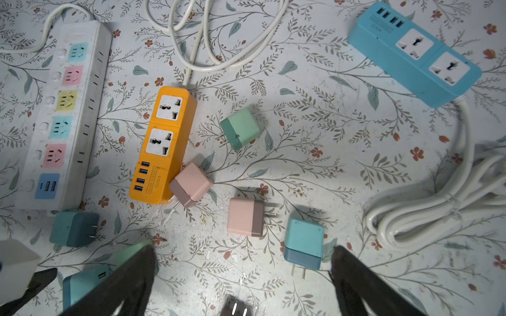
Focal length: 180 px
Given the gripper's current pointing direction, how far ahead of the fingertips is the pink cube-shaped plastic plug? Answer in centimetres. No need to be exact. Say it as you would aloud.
Ten centimetres.
